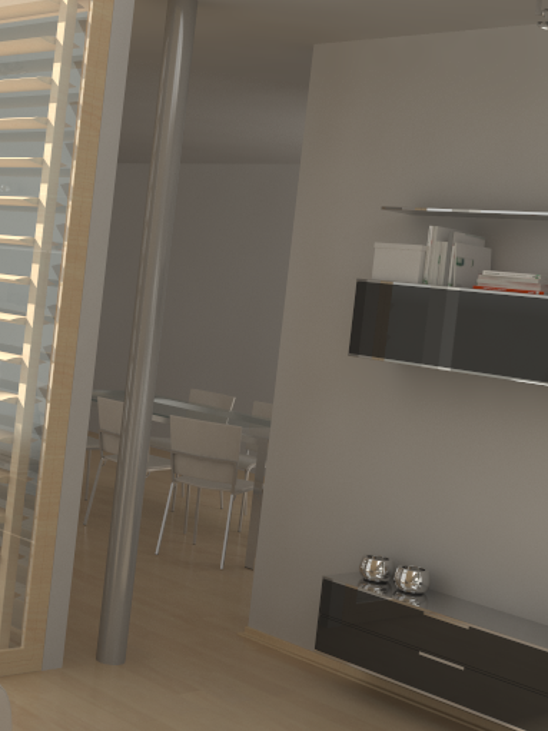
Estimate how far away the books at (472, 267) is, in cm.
485.3
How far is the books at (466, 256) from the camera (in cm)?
486.5
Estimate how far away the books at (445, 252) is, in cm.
492.9
